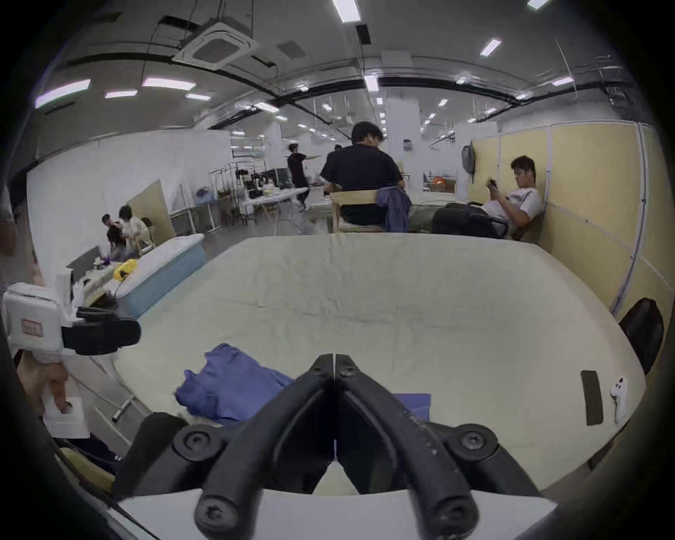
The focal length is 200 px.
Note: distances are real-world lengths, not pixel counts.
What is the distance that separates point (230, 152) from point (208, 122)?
2569mm

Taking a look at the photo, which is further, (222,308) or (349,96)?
(349,96)

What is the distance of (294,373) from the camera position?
39.1cm

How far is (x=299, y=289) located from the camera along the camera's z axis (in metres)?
0.684

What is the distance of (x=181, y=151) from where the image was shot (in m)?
3.554

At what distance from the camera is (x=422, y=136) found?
499.9cm

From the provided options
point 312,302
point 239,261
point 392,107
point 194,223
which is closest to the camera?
point 312,302

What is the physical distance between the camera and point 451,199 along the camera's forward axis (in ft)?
7.149

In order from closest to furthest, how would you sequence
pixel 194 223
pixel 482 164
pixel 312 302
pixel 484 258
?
pixel 312 302
pixel 484 258
pixel 482 164
pixel 194 223

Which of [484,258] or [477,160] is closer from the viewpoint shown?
[484,258]

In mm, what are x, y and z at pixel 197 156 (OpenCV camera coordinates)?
(-3927, -3185, 4061)

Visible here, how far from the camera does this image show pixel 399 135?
202.57 inches

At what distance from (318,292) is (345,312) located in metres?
0.138

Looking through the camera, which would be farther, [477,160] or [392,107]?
[392,107]

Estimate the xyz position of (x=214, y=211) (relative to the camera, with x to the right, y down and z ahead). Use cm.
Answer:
(-315.1, -151.1, 433.2)

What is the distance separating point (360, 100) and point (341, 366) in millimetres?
8183

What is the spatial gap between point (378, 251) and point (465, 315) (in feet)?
1.645

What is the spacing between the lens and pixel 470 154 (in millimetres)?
2225

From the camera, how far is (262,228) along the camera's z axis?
3674mm

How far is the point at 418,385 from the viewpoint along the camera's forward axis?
33.2 centimetres

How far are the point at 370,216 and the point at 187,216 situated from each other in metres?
4.790

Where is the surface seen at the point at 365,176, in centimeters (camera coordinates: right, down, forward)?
(18.4, -63.9, 124.9)

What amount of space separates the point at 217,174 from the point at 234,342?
5.972 m
